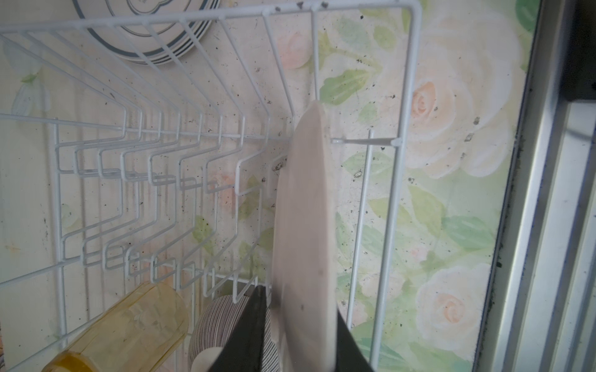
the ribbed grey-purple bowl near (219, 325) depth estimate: 199 millimetres
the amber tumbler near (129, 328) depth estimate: 196 millimetres
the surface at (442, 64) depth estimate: 193 millimetres
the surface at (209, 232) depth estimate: 259 millimetres
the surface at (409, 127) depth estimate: 203 millimetres
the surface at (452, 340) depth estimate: 215 millimetres
